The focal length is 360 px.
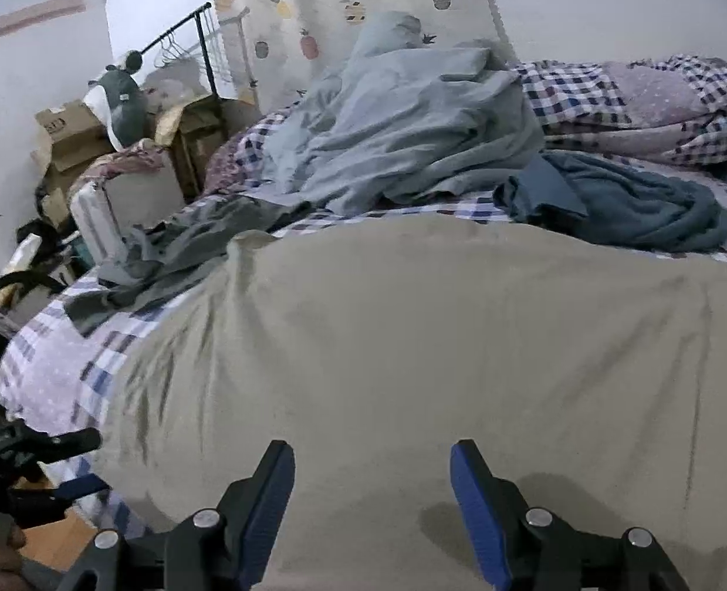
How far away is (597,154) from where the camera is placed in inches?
27.50

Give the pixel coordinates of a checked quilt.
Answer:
[661, 105]

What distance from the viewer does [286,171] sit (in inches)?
30.94

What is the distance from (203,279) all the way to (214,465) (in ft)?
0.839

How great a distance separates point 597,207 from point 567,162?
0.074 m

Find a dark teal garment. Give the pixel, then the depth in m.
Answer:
[626,205], 0.318 m

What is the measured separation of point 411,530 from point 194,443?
0.485ft

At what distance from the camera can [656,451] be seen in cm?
11.4

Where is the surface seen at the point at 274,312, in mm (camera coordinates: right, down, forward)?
(-67, 12, 268)

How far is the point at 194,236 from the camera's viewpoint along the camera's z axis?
1.562 feet

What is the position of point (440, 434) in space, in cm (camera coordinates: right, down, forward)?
(3.6, 6.4, 15.9)

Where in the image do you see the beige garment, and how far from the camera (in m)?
[439,370], 0.189 m

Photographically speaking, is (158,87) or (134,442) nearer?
(134,442)

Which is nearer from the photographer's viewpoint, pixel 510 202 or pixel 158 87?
pixel 510 202

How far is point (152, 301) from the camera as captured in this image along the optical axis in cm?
37.1

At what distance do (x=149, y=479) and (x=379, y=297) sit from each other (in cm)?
21.1

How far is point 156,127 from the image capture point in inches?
52.28

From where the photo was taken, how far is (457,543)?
0.394 ft

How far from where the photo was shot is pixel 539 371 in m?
0.171

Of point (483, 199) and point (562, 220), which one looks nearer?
point (562, 220)

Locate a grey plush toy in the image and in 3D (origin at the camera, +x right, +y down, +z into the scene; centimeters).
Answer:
(122, 100), at (-110.9, -97.1, 123.4)
